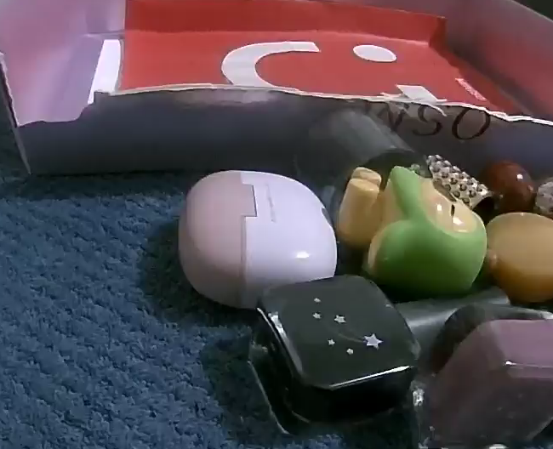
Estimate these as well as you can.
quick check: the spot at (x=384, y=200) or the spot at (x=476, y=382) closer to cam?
It's the spot at (x=476, y=382).
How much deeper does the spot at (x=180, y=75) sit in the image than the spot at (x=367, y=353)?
Looks like 178 mm.
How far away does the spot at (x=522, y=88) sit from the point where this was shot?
About 346 mm from the camera.
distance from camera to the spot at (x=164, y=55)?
323 mm.
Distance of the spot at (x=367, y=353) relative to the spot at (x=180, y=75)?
I'd say 225 mm.
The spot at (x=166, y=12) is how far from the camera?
Approximately 358 mm.
